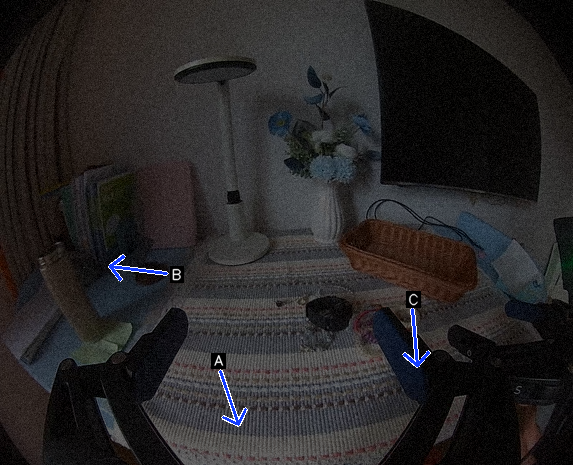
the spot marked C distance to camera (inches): 2.4
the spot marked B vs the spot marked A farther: spot marked B
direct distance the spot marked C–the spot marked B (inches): 27.9
